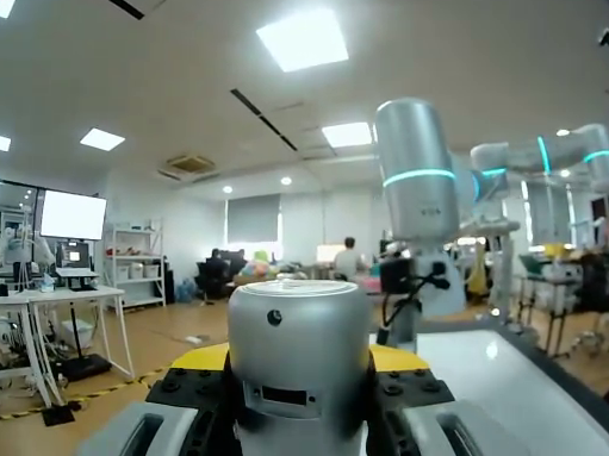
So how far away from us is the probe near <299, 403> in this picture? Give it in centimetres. 6.5 centimetres
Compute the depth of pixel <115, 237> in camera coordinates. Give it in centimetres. 333.7 centimetres
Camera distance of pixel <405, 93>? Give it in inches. 90.0 inches
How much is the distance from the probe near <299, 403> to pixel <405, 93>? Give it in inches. 114.0 inches
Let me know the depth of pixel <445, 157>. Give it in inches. 10.9 inches
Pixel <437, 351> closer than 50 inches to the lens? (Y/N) Y
